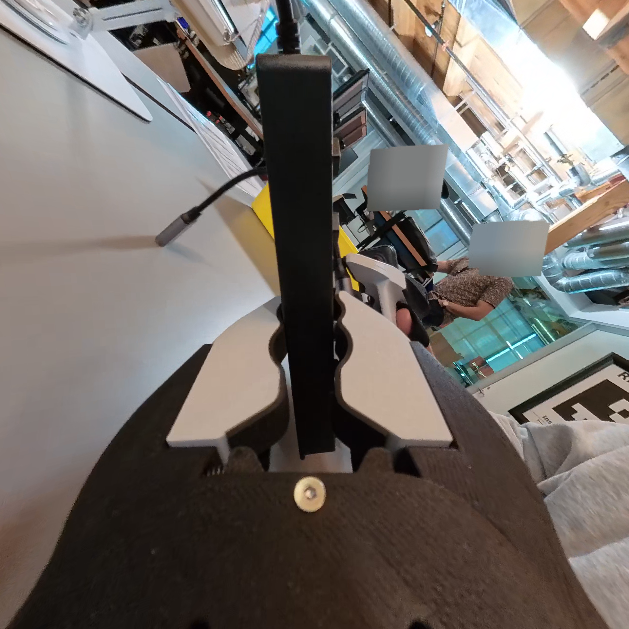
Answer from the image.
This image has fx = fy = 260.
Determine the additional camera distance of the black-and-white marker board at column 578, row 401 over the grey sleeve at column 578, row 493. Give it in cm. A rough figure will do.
The black-and-white marker board at column 578, row 401 is farther from the camera than the grey sleeve at column 578, row 493 by 46 centimeters.
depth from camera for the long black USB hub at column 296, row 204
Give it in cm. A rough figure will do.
From the viewpoint of this photo, the long black USB hub at column 296, row 204 is 8 centimeters away.
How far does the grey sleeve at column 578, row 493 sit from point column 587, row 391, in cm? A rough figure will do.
Measured point to point, point column 587, row 391 and the grey sleeve at column 578, row 493 are 68 centimeters apart.
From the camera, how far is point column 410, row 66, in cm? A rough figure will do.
Looking through the camera, point column 410, row 66 is about 406 centimeters away.
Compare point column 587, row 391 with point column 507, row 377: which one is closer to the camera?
Checking point column 587, row 391 against point column 507, row 377, the one with less depth is point column 587, row 391.
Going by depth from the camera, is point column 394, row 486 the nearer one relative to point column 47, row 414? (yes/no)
yes
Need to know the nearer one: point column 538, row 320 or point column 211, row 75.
Between point column 538, row 320 and point column 211, row 75, the one that comes first in depth is point column 211, row 75.
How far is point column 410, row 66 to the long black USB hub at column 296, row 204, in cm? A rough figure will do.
The real-world distance between point column 410, row 66 and the long black USB hub at column 296, row 204 is approximately 568 centimeters.
